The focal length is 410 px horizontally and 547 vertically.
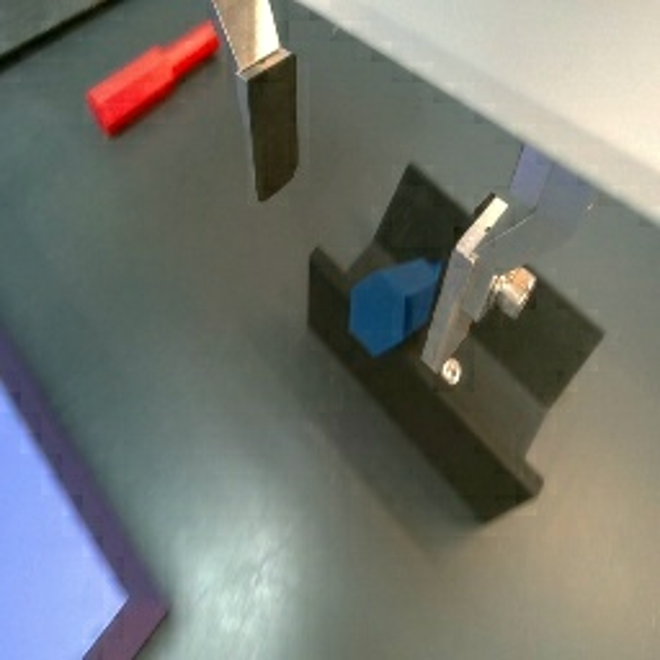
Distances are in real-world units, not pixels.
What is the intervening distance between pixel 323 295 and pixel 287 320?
0.135 feet

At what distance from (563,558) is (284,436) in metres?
0.14

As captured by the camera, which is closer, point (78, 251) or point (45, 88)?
point (78, 251)

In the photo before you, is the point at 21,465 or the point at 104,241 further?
the point at 104,241

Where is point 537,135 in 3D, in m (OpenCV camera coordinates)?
(0.035, -0.024, 0.065)

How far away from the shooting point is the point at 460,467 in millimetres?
183

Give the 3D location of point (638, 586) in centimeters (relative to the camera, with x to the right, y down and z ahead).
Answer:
(14.8, 8.9, 18.8)

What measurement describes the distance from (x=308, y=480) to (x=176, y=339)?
0.306ft

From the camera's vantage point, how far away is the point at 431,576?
18.5 cm

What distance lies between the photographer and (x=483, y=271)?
0.10 metres

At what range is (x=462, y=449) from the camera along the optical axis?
6.84 inches

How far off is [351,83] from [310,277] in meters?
0.17

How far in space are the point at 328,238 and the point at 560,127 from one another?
0.20m

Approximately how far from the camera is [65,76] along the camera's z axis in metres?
0.30

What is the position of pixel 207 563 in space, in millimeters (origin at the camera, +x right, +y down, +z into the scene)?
(-52, 78, 182)

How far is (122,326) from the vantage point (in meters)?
0.22

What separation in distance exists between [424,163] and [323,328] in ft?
0.43

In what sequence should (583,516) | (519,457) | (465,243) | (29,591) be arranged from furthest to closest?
1. (583,516)
2. (519,457)
3. (29,591)
4. (465,243)

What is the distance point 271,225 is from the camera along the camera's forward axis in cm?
25.5

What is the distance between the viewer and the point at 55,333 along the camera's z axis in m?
0.22

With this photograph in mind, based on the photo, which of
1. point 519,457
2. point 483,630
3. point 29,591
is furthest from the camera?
point 483,630

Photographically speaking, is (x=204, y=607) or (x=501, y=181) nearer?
(x=204, y=607)

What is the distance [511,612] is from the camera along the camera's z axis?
18.1cm
